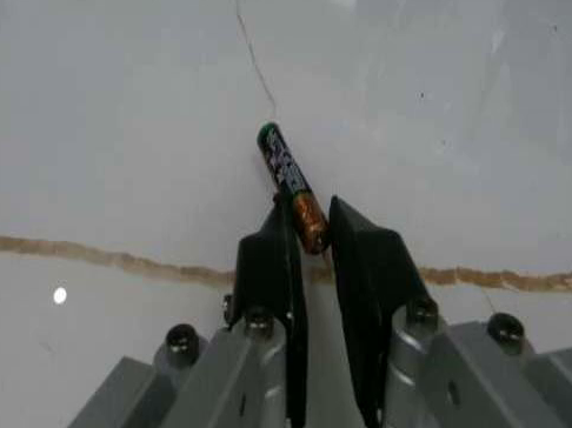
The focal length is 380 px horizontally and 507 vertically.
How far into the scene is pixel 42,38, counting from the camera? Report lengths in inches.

7 inches

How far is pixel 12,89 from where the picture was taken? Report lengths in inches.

6 inches

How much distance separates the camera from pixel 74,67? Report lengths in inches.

6 inches

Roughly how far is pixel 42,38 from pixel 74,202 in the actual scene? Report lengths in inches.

3 inches

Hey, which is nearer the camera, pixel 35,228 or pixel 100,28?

pixel 35,228

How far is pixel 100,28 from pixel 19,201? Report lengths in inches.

3 inches

